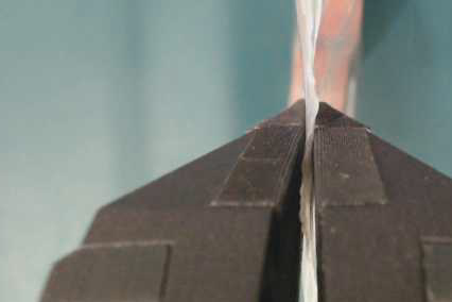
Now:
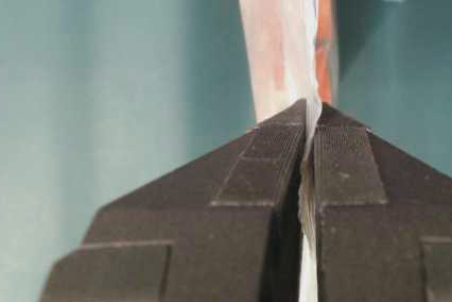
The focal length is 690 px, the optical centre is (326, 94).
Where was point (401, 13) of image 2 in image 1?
[430, 4]
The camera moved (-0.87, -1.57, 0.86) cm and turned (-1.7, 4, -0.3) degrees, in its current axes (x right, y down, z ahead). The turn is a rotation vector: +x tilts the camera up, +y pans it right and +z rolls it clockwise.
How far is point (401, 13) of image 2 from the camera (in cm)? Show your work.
Same point in image 1: (430, 4)
Lens distortion: small
Without the rotation = (430, 4) rotated by (1.7, -4, 0.3) degrees = (382, -16)
Shift in y = -16 − 13 = -29 px
Pixels from centre = -16 − 94 = -110 px
Depth = (focal length × move down − pixels from centre × move ahead) ÷ shift = (690 × (-1.57) − (-110) × 0.86) ÷ (-29) = (-1083.3 − (-94.6)) ÷ (-29) = -988.7 ÷ (-29) = 34.1 cm
